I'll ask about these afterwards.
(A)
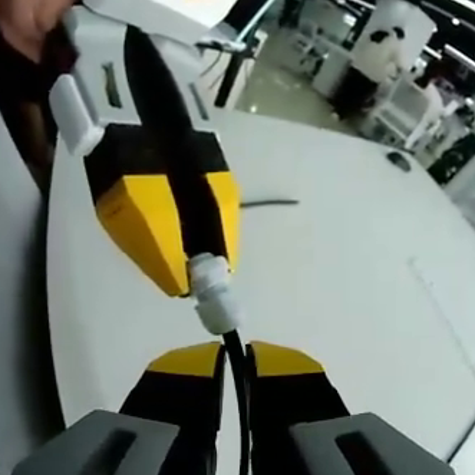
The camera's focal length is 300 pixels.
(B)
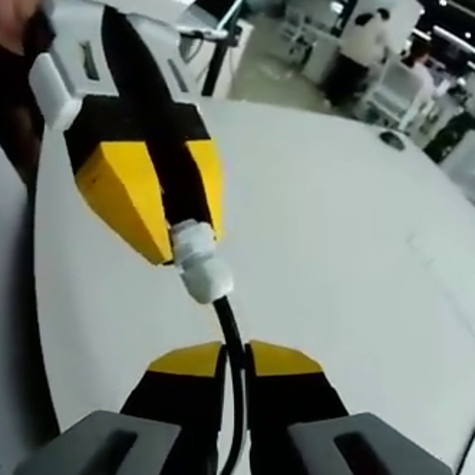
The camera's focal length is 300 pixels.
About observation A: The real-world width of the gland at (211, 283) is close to 0.014 metres.
